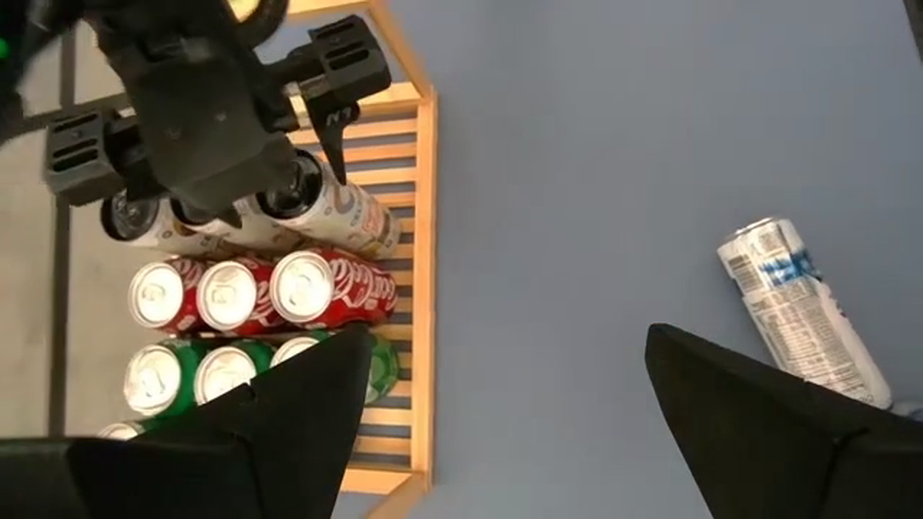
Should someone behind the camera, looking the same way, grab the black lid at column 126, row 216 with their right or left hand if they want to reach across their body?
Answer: right
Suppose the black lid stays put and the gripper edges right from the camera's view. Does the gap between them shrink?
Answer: no
